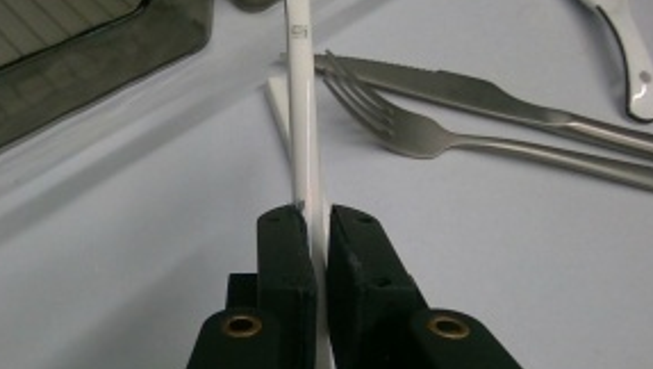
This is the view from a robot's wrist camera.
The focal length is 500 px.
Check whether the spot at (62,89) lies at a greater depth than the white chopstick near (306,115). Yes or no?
yes

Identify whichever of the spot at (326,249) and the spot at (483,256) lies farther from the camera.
the spot at (483,256)

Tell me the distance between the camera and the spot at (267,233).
0.092 m

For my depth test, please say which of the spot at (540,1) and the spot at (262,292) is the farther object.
the spot at (540,1)

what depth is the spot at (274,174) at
0.187 m

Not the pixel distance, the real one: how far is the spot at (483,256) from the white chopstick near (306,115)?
0.100 m

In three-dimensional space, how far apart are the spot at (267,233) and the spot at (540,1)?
0.258 m

